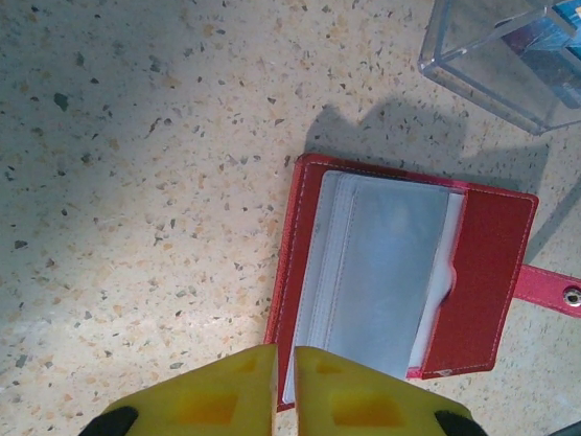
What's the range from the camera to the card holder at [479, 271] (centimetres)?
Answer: 21.5 cm
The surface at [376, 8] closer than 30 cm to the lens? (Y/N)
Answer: Y
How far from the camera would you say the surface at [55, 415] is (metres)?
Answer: 0.123 m
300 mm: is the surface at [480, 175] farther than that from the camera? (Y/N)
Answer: N
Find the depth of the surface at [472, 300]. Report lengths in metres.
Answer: 0.217 m
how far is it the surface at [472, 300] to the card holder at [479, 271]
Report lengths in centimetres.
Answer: 1.6 cm
